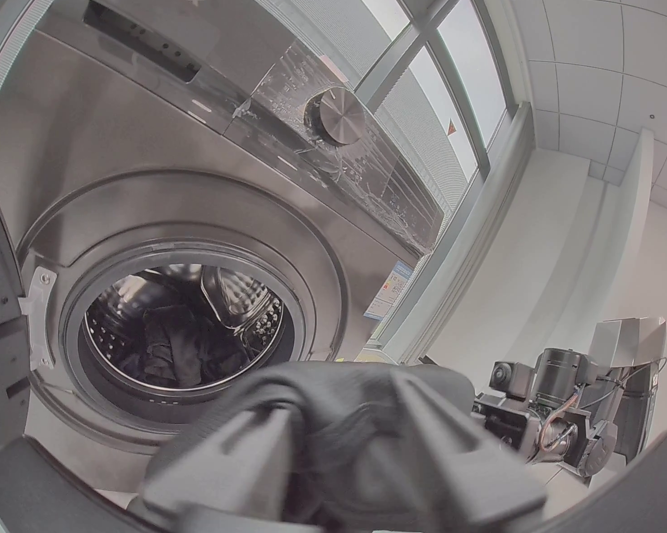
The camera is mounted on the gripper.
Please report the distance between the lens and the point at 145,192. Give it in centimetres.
About 16.3 cm.
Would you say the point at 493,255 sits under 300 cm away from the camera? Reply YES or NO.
YES
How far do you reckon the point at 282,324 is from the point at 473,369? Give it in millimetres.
It comes to 2427 mm.
